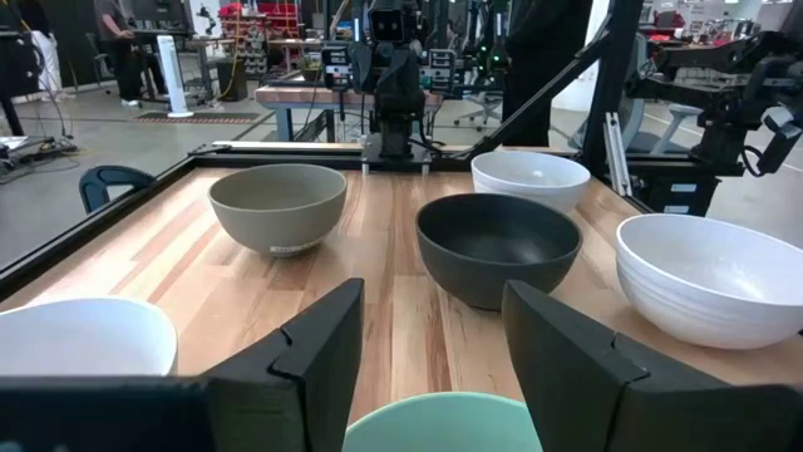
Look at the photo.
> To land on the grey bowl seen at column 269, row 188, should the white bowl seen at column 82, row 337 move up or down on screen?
up
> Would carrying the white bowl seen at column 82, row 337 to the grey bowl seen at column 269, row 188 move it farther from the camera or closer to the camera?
farther
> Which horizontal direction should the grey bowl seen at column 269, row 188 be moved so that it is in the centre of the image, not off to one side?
right
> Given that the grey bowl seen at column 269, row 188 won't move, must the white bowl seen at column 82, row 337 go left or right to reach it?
right
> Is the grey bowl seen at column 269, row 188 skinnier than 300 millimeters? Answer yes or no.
yes
